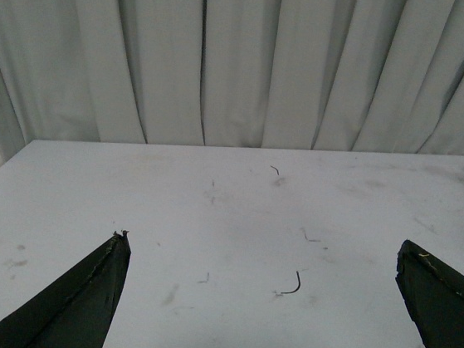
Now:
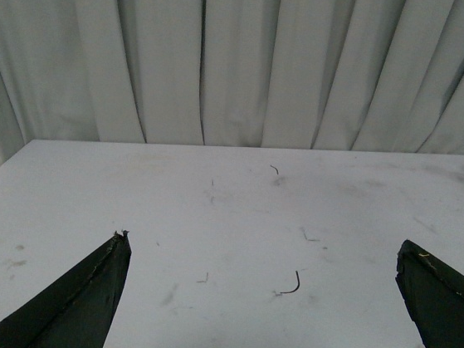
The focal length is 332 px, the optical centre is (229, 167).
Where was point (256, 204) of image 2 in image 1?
[256, 205]
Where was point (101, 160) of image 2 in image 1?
[102, 160]
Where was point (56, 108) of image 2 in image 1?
[56, 108]
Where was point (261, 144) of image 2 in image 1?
[261, 145]
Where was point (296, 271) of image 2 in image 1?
[297, 271]
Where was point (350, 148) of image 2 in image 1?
[351, 148]
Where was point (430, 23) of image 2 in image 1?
[430, 24]
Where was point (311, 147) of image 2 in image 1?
[312, 148]
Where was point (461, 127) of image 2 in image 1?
[461, 128]
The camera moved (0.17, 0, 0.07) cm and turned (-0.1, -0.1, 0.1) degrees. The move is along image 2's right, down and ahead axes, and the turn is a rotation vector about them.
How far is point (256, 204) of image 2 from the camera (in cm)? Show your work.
In image 1: (256, 205)
Lens distortion: small
Corrected for the turn = (256, 205) rotated by (0.1, 0.1, -0.1) degrees = (257, 204)
Shift in x = 257 − 256 = 1 px, too small to triangulate
Estimated depth ≈ 53.7 cm
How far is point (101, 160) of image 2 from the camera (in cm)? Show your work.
In image 1: (102, 160)
Lens distortion: small
Corrected for the turn = (102, 160) rotated by (0.1, 0.1, -0.1) degrees = (103, 160)
Shift in x = 103 − 101 = 2 px, too small to triangulate
Estimated depth ≈ 63.3 cm
